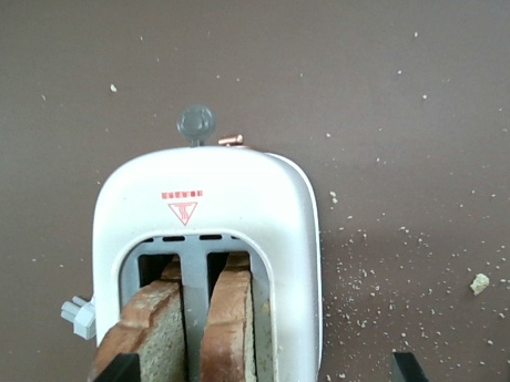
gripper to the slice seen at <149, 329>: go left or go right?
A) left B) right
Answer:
A
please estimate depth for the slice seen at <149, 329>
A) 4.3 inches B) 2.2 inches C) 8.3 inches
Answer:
C
